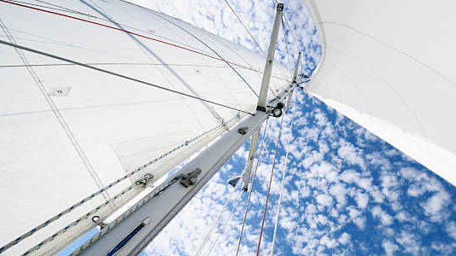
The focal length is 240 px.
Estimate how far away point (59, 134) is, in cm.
146.3
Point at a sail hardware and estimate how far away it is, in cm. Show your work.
Pixel: (264, 86)
Opposite edges: (245, 189), (281, 2)
Apparent size = √((281 − 245)² + (189 − 2)²) = 190 px
True size ≈ 200.0 cm
Depth = focal length × true size ÷ apparent size = 240 × 200.0 ÷ 190 = 252.6 cm
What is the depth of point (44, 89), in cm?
152.7
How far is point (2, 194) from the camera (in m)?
1.196
